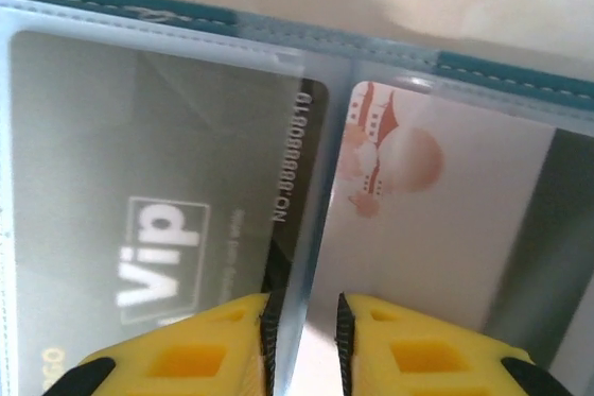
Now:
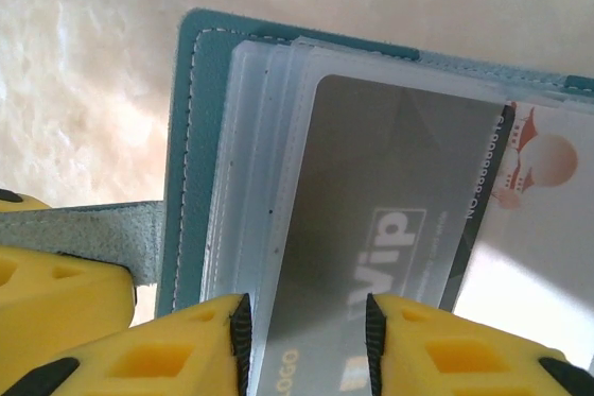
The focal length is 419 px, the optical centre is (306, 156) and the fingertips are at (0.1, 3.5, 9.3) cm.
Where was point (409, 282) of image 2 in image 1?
[204, 290]
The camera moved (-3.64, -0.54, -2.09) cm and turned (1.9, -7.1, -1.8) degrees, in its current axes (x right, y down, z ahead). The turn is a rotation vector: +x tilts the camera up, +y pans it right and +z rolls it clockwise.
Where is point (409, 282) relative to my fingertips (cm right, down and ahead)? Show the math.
Same point in image 1: (204, 290)
Lens distortion: small
Corrected for the turn = (204, 290) rotated by (-1.9, 7.1, 1.8) degrees = (253, 300)
Disparity in x = 253 - 409 = -156 px
Pixels from centre = 253 - 306 = -53 px
Depth = (focal length * move right - pixels from centre * move ahead) / disparity = (419 * (-3.64) - (-53) * (-2.09)) / (-156) = (-1525.16 - 110.77) / (-156) = -1635.93 / (-156) = 10.5 cm
Right of the camera = (x - centre x) * depth / focal length = (409 - 306) * 10.5 / 419 = 2.6 cm
Down from the camera = (y - centre y) * depth / focal length = (282 - 156) * 10.5 / 419 = 3.2 cm
Offset = (right, down, depth) - fingertips = (2.6, 3.2, 10.5) - (0.1, 3.5, 9.3) = (2.5, -0.3, 1.2) cm
Between the fingers? maybe
